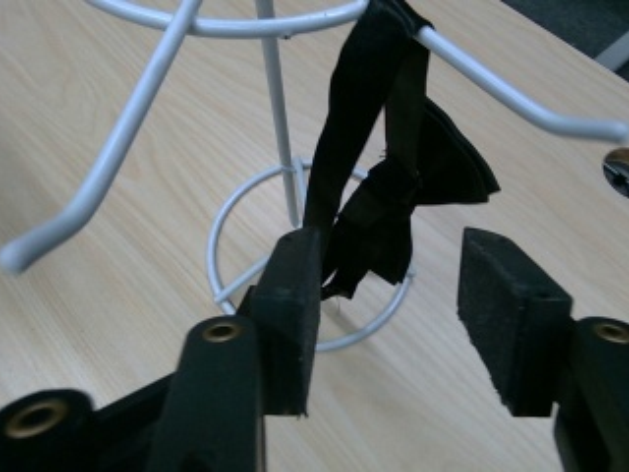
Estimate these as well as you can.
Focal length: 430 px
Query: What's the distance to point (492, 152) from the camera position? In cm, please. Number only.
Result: 32.0
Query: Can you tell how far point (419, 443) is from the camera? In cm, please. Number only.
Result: 23.7
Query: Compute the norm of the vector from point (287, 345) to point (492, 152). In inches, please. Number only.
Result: 11.6
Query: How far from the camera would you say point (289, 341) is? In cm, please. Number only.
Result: 7.4
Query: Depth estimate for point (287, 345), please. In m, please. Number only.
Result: 0.074
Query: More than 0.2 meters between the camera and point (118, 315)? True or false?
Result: True
